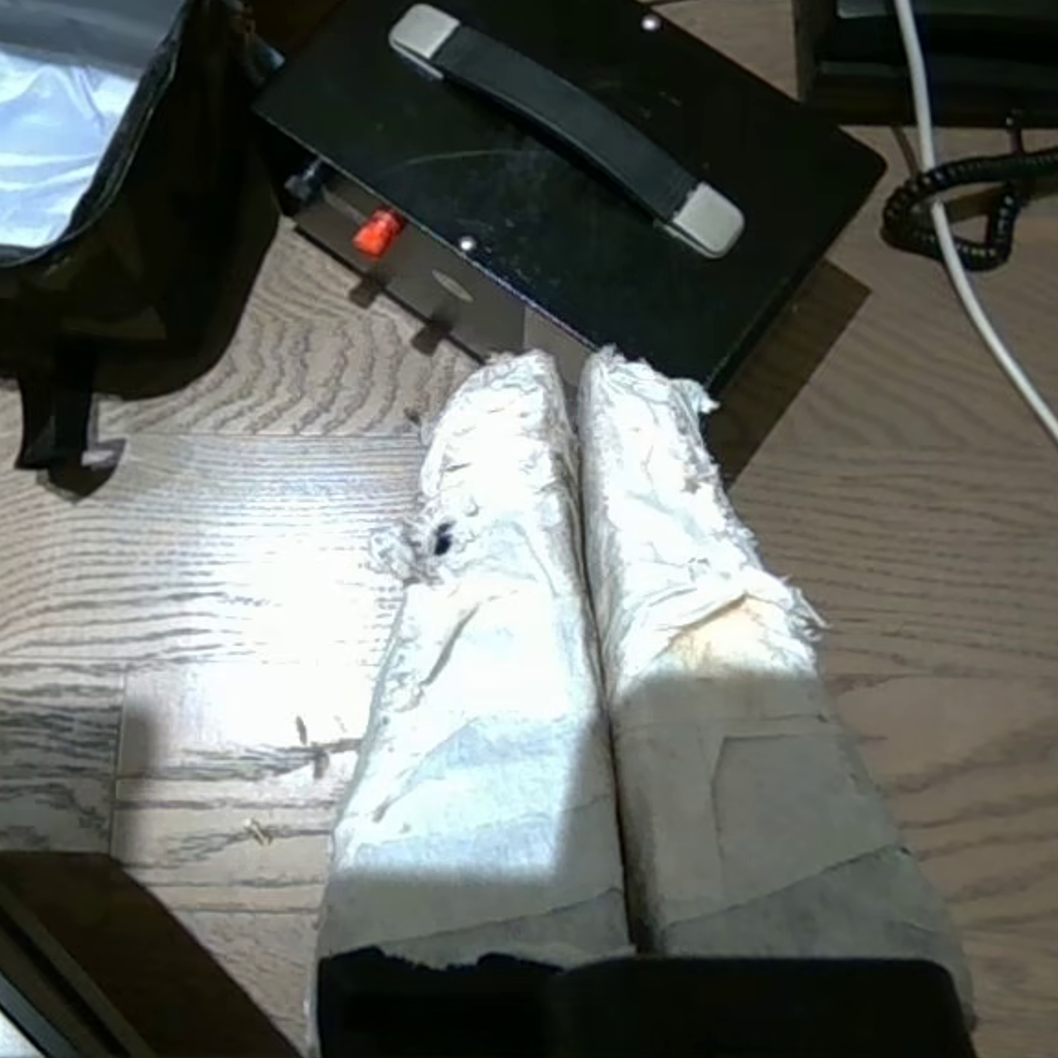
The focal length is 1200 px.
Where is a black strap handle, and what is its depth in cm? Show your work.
Position in the image: (449, 48)
Opposite edges: (405, 14), (738, 235)
Size in pixels = √((738 − 405)² + (235 − 14)²) = 400 px
Actual size ≈ 20.1 cm
Distance = focal length × actual size / size in pixels = 1200 × 20.1 / 400 = 60.3 cm
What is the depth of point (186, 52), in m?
0.59
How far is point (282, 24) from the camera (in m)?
0.77
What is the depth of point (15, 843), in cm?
64.4
